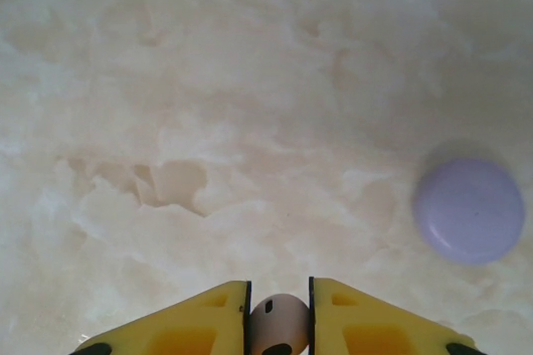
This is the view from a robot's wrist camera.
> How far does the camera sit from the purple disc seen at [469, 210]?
179 millimetres
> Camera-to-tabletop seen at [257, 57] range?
208 millimetres
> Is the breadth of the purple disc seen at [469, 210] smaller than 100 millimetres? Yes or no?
Yes
